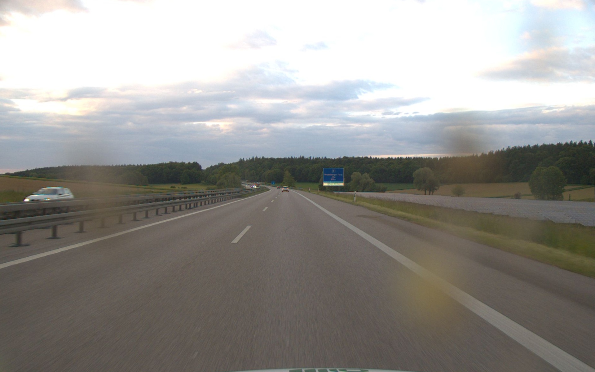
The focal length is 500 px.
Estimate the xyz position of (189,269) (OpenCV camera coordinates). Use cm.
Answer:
(-204, 150, 910)

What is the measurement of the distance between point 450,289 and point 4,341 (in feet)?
18.9

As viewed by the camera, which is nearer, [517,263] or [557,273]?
[557,273]

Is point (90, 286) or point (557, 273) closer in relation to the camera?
point (90, 286)

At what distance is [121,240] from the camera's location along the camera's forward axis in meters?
14.1

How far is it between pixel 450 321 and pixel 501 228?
13.0 m

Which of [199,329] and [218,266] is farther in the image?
[218,266]

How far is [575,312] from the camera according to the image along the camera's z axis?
6.18m

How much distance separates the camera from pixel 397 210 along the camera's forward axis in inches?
1142

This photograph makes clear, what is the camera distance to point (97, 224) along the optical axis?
20843mm

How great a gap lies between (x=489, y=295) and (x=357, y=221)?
14.2 m

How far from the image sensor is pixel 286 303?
6547 millimetres

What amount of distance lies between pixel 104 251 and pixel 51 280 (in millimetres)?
3534

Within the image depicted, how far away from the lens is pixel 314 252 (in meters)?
11.6

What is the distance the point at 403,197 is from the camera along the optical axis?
3523 centimetres

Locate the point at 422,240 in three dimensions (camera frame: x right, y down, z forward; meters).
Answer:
(3.44, 1.55, 14.29)

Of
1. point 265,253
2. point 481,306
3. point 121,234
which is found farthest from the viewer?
point 121,234

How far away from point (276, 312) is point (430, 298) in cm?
228

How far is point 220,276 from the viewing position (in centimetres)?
843

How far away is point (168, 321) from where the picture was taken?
18.5ft

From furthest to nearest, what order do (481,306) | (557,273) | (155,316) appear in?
(557,273)
(481,306)
(155,316)

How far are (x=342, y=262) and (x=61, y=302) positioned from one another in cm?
531

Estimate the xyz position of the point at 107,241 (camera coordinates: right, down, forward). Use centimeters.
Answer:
(-534, 152, 1376)
